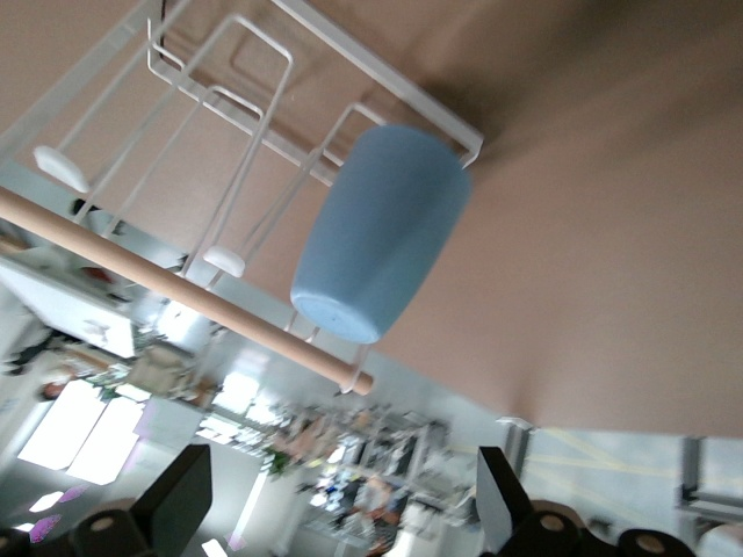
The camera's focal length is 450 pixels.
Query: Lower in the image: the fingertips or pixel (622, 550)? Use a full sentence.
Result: In the image, pixel (622, 550) appears lower than the fingertips.
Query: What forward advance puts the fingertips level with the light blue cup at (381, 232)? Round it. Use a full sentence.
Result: In the pointing direction, the distance still to close between the jaws and the light blue cup at (381, 232) is 7 centimeters.
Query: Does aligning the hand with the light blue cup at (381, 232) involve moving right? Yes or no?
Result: yes
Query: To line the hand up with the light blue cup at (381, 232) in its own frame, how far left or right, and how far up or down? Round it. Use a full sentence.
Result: The sideways and vertical offset from the gripper's axis to the light blue cup at (381, 232) is 1 centimeter to the right and 8 centimeters up.
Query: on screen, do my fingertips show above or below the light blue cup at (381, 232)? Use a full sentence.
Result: In the picture, the fingertips are below the light blue cup at (381, 232).
